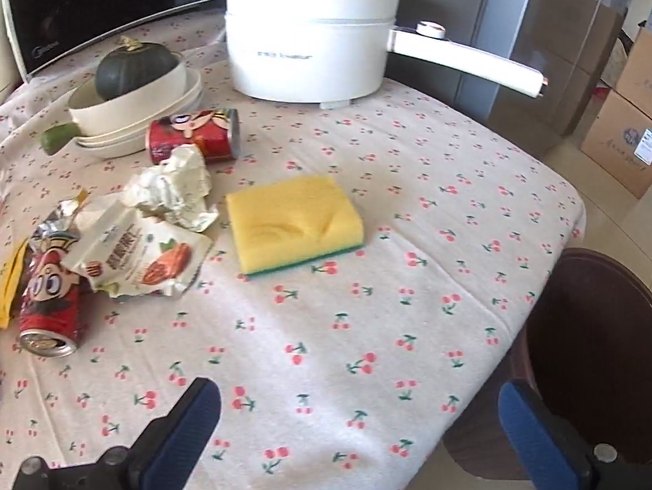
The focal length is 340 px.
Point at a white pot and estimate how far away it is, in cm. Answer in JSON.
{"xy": [312, 42], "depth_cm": 30.2}
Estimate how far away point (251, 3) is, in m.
0.27
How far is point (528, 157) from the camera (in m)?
0.38
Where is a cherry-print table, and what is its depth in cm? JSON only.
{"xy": [350, 326], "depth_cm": 21.6}
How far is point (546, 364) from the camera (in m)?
0.49
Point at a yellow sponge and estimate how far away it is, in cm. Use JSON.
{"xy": [293, 229], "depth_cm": 22.2}
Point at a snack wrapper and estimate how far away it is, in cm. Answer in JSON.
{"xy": [139, 256], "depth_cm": 22.2}
